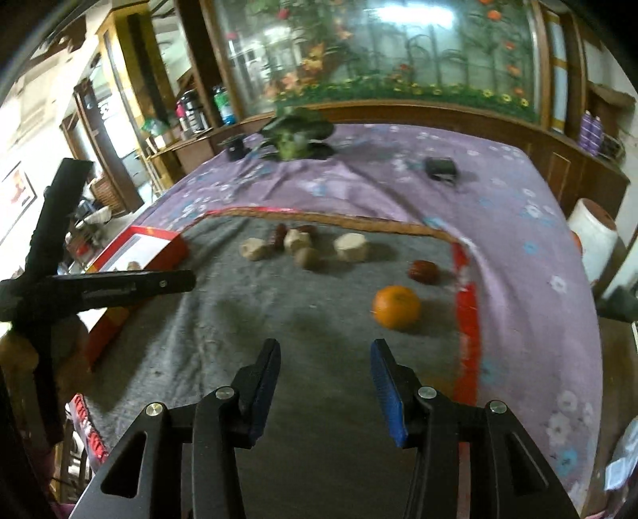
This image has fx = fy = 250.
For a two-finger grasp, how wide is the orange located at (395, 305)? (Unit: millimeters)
35 mm
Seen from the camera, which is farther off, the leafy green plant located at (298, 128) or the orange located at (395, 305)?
The leafy green plant
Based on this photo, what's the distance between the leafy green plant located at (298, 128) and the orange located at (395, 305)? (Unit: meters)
0.391 m
